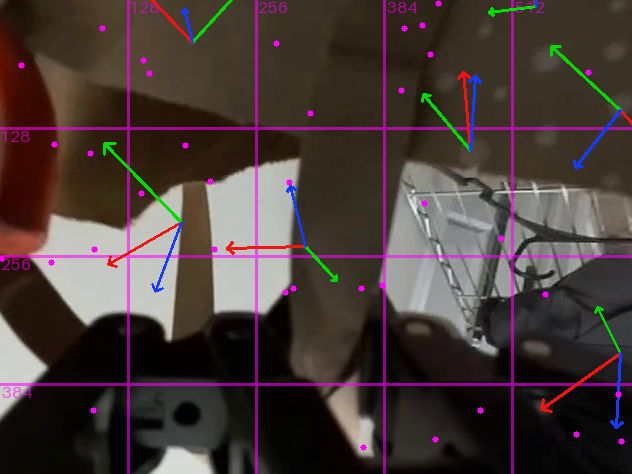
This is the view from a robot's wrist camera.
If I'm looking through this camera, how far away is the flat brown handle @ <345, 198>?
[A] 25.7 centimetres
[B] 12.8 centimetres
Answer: [B]
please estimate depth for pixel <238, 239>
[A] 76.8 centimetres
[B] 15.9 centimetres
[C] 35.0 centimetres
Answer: [A]
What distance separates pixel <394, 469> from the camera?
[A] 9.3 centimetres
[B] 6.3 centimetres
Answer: [A]
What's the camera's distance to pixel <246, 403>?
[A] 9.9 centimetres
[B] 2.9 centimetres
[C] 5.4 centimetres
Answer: [A]
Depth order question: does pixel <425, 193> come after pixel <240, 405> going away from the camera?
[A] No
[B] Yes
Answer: [B]
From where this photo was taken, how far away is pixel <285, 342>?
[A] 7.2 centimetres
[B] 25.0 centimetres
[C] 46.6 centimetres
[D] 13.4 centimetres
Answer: [D]
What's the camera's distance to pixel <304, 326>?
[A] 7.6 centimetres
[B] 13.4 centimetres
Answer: [B]
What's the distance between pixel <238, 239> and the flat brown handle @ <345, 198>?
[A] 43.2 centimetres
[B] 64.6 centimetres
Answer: [B]
